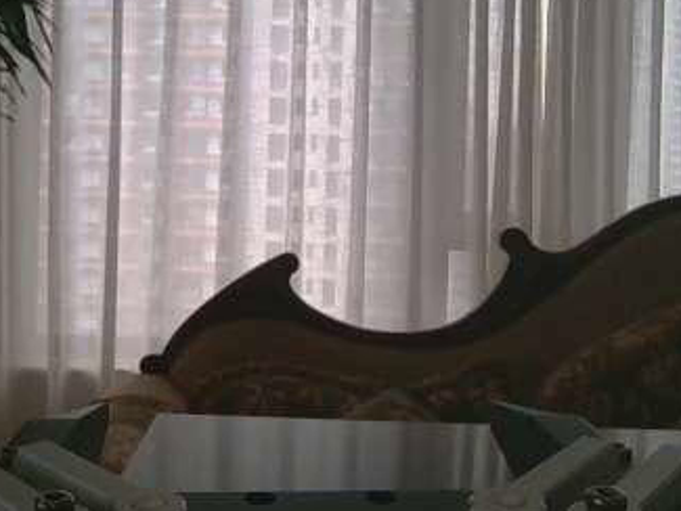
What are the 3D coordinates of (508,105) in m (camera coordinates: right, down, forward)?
(0.512, -0.467, 2.615)

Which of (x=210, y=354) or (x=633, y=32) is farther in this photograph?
(x=633, y=32)

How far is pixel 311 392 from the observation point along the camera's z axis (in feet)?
5.78

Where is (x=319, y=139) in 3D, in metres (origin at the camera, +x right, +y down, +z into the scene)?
(-0.071, -0.360, 2.553)

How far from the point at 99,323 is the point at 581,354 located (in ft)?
4.66

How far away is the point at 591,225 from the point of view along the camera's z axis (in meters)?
2.64

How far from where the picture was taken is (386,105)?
2.57 m

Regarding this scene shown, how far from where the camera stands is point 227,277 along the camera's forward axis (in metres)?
2.53

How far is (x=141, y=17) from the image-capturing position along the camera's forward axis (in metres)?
2.48

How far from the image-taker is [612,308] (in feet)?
6.54

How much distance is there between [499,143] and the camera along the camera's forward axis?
2619 millimetres

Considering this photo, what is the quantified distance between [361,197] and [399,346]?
0.72 metres

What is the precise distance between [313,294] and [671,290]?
1.02 meters

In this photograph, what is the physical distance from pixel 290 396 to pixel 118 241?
101.6 centimetres

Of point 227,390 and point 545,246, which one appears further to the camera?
point 545,246

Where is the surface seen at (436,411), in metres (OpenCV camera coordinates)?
(0.197, 0.327, 1.775)

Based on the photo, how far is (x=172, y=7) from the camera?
2486 mm

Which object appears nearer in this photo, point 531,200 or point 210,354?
point 210,354

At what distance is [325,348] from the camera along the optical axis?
194.5 cm

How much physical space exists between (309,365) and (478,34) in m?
1.27

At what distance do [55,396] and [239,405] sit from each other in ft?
3.42
